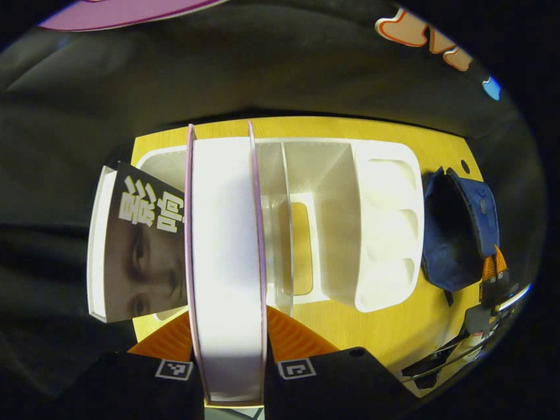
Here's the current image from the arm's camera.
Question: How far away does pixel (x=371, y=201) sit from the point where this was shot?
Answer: 234 mm

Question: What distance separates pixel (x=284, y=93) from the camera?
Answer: 329 mm

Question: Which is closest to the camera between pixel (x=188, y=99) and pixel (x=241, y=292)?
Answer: pixel (x=241, y=292)

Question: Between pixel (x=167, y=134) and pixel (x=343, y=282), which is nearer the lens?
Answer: pixel (x=343, y=282)

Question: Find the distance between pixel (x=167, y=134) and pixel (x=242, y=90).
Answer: 213 mm

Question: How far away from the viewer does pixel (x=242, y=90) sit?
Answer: 300 mm

